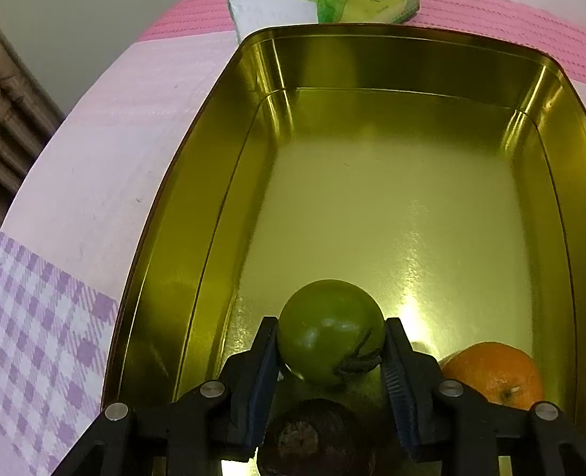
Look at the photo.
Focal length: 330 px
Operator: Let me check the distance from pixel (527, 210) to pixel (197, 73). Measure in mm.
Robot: They're about 251mm apart.
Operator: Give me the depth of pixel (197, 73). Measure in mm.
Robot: Approximately 237mm.
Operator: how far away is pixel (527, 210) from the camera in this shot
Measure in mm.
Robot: The depth is 134mm.
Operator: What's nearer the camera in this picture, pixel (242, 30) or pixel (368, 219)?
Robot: Pixel (368, 219) is closest.
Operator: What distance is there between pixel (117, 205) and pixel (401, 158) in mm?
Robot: I'd say 170mm.
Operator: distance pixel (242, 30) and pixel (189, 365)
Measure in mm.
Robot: Approximately 236mm.
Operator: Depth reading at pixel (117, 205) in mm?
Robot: About 187mm from the camera.
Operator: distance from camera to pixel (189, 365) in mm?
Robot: 131mm or so.
